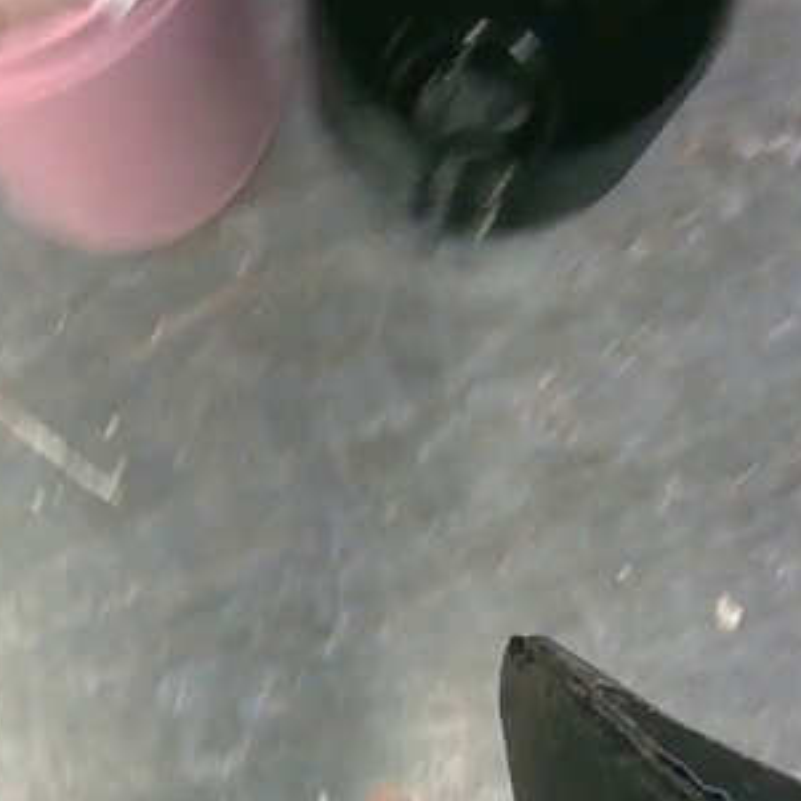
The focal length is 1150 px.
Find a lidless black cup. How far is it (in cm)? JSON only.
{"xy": [520, 6], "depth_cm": 30.4}
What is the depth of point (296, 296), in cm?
38.0
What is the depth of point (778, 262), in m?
0.365
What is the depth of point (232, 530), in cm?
38.3
